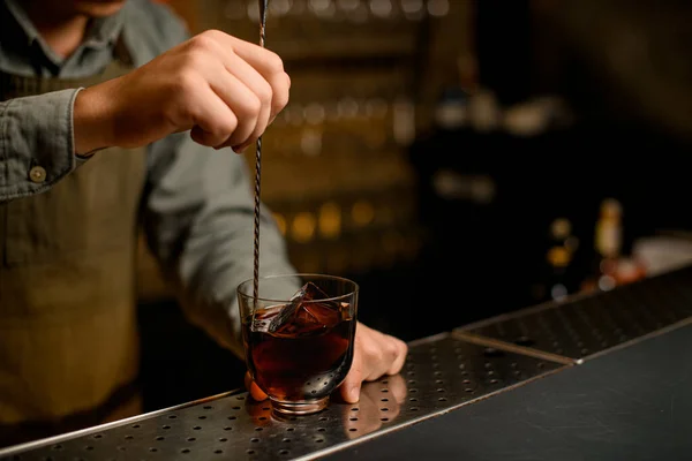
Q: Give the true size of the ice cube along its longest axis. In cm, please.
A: about 5.1 cm
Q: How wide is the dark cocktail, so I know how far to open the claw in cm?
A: about 10.0 cm
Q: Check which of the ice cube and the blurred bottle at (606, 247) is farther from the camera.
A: the blurred bottle
